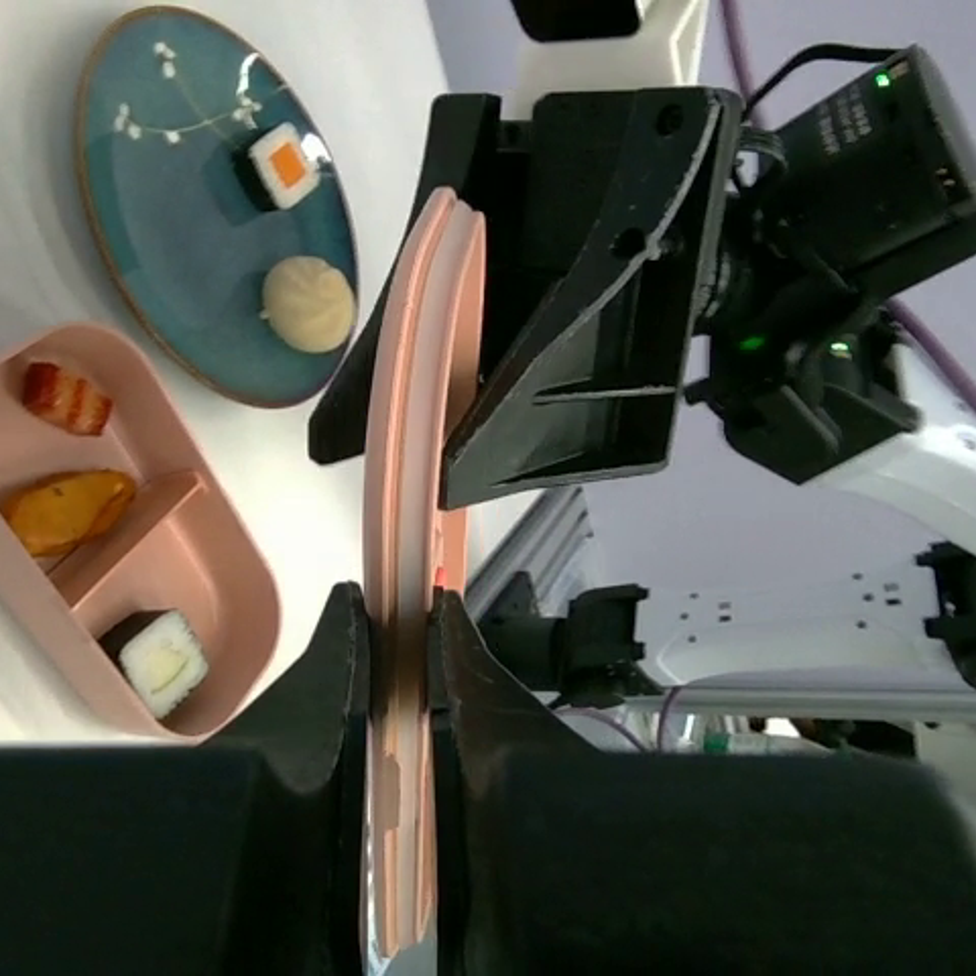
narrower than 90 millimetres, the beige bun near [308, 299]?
yep
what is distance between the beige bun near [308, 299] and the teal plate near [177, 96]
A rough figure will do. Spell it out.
one hundred twenty-six millimetres
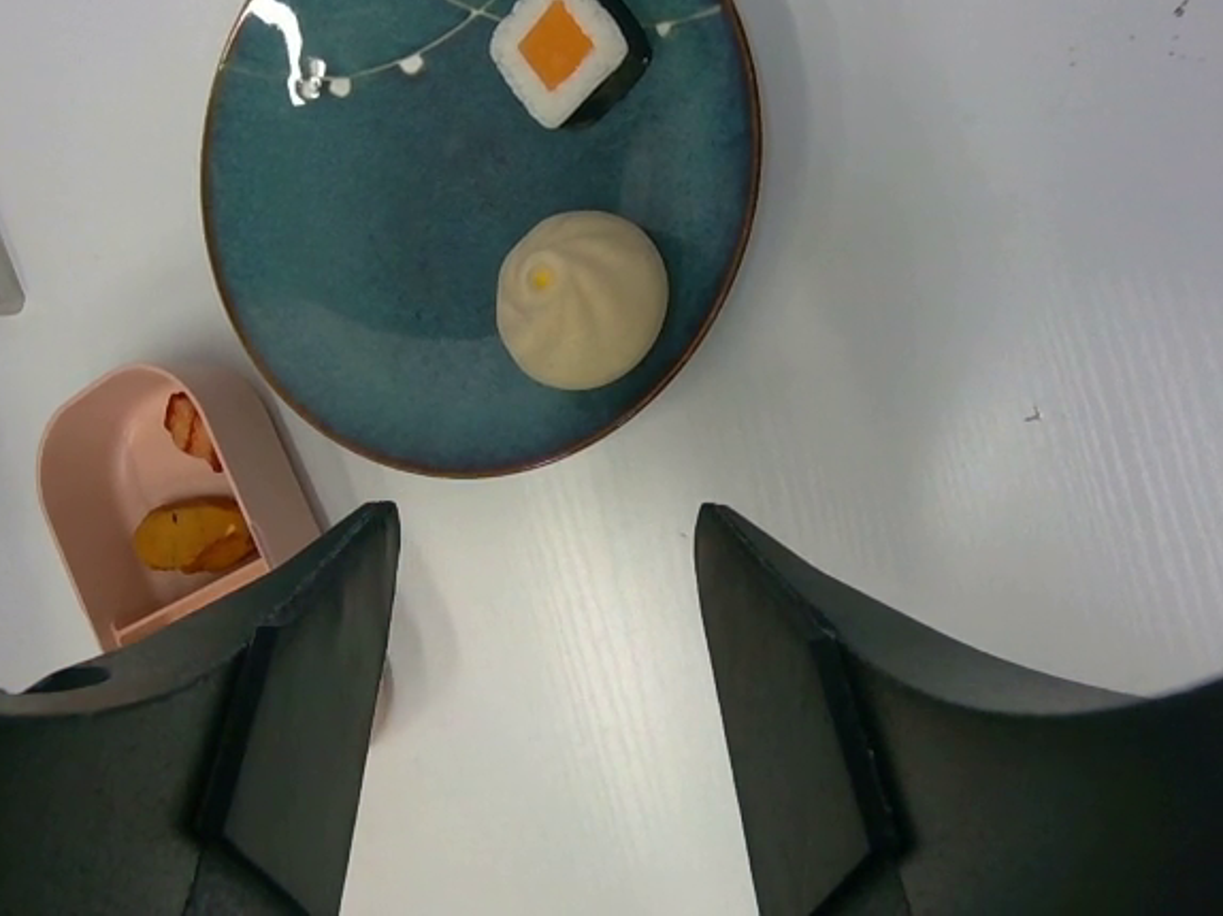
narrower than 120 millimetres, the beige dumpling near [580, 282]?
yep
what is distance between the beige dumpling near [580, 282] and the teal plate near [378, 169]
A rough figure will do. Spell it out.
one hundred fifteen millimetres
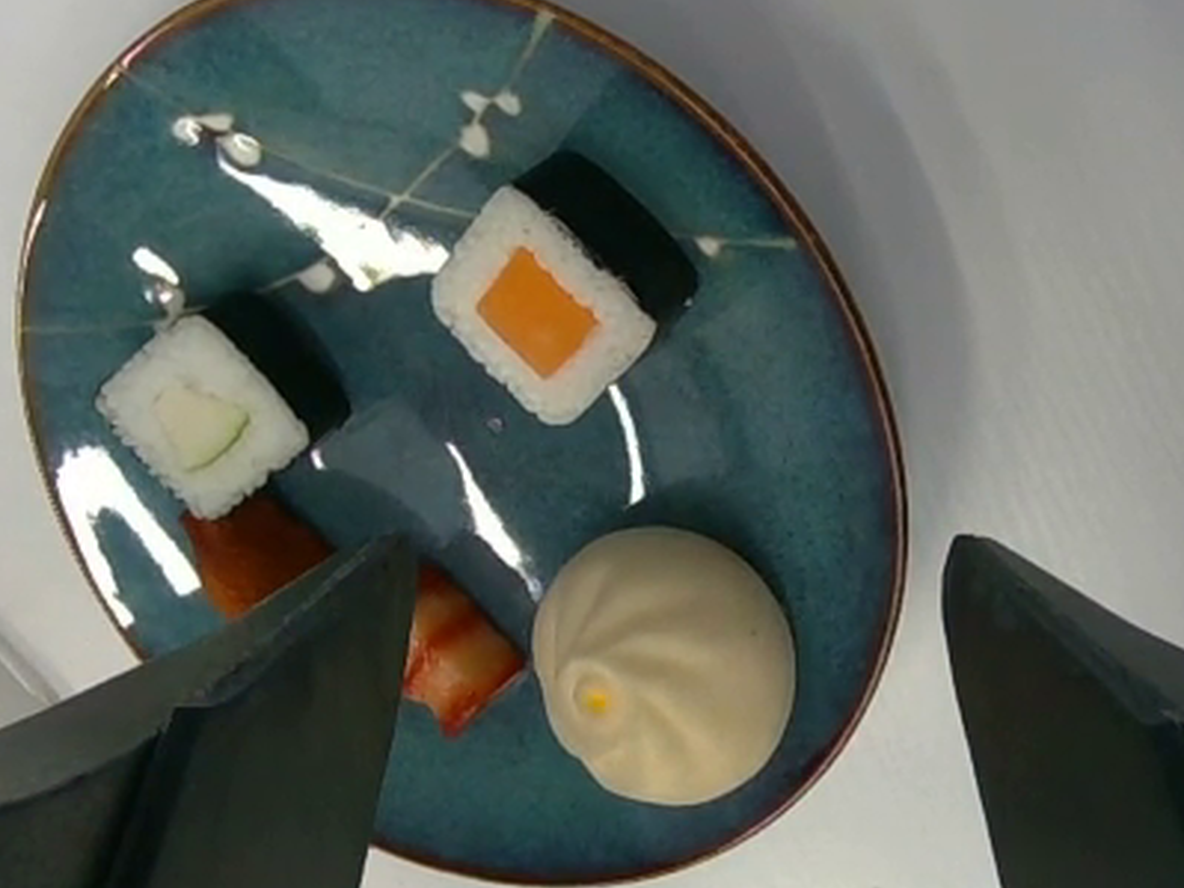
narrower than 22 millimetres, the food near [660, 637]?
nope
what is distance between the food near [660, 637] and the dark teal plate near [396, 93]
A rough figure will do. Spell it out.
one hundred twenty millimetres
